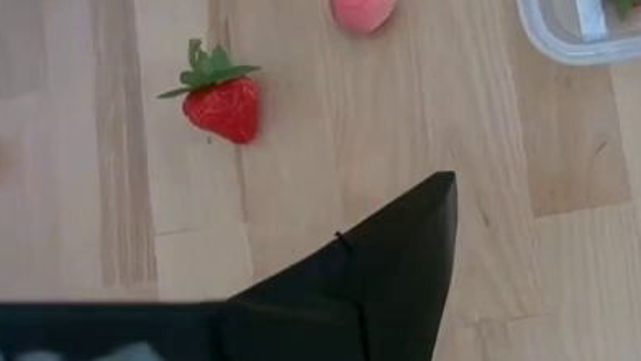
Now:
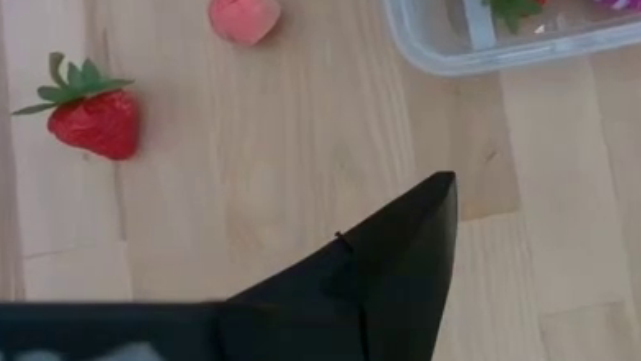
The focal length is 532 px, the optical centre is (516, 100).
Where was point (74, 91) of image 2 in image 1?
[204, 76]
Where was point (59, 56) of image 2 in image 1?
[198, 42]
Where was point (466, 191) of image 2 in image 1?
[577, 181]
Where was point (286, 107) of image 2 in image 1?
[399, 95]
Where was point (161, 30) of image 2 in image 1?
[280, 18]
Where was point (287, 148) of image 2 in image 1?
[401, 135]
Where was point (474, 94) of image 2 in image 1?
[585, 85]
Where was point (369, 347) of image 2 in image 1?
on the gripper
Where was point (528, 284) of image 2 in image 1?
[638, 276]
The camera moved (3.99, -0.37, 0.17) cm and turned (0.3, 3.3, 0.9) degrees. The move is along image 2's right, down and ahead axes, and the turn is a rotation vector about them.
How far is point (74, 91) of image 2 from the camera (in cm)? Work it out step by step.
Match in image 1: (204, 76)
Lens distortion: too large to triangulate
Depth ~ 22.9 cm
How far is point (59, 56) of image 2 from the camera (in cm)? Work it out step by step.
Match in image 1: (198, 42)
Lens distortion: too large to triangulate
Depth ~ 21.9 cm
